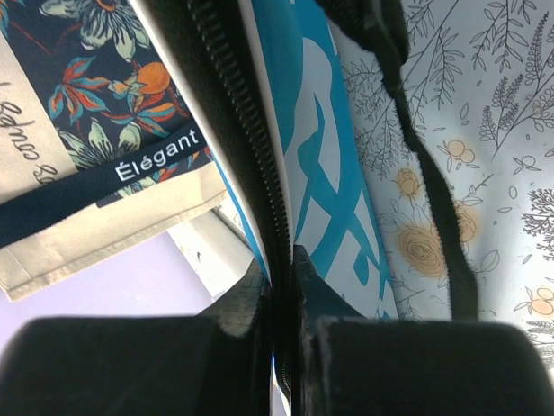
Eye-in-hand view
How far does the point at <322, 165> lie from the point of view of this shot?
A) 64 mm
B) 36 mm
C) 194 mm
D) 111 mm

C

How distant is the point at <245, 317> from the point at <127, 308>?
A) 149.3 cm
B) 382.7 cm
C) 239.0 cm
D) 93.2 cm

D

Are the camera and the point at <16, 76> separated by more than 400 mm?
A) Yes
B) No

B

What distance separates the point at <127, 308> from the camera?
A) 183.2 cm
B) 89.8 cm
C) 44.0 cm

B

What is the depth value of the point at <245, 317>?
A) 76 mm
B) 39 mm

A

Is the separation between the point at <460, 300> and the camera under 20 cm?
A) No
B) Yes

A

